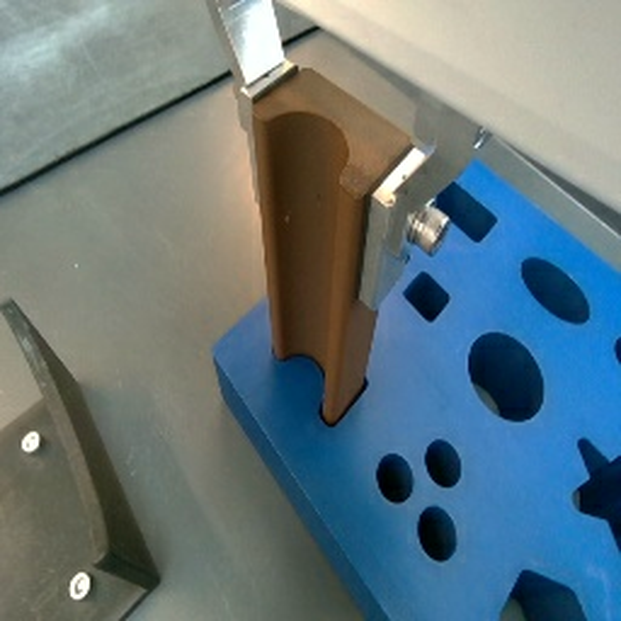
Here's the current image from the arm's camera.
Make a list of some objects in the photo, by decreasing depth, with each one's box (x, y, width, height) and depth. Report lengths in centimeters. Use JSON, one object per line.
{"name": "black plastic part", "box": [0, 301, 158, 320], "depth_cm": 21.3}
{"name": "blue board with holes", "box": [216, 163, 405, 458], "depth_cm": 18.4}

